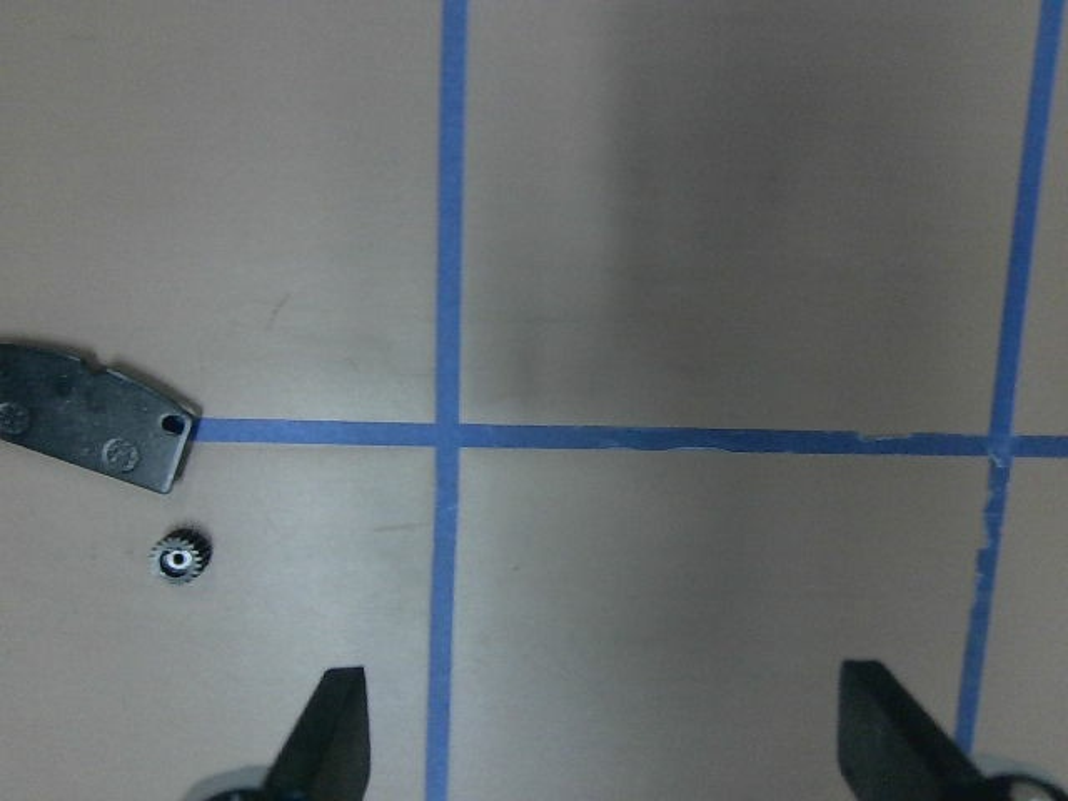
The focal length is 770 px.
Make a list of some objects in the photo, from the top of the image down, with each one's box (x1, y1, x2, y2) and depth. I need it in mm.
1. black metal plate: [0, 344, 195, 494]; 311 mm
2. small black gear: [150, 527, 212, 584]; 325 mm

